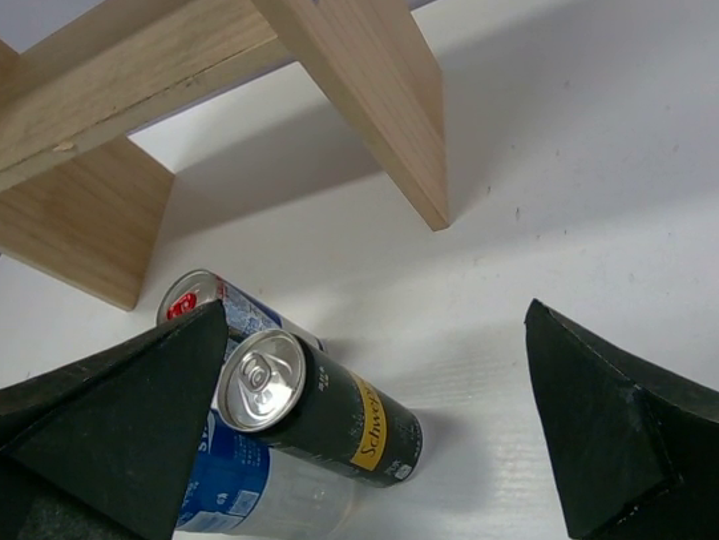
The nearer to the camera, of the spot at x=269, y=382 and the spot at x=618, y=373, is the spot at x=618, y=373.
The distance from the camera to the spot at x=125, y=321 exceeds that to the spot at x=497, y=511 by 29.4cm.
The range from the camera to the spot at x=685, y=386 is 8.5cm.
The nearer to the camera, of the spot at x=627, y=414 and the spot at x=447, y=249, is the spot at x=627, y=414.
